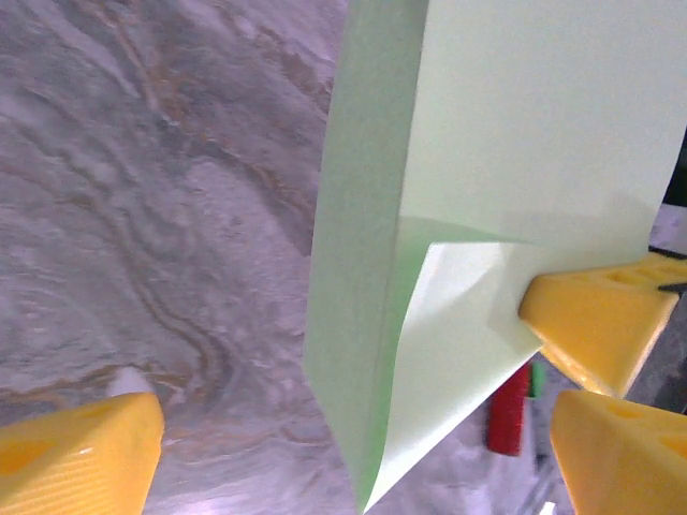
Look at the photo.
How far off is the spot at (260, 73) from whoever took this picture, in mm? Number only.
288
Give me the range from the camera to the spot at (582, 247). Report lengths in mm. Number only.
137
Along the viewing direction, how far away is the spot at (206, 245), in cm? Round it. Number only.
24
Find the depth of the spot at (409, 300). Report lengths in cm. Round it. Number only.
11
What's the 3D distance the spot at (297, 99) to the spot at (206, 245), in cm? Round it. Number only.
14
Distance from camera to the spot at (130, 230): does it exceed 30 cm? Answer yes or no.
no
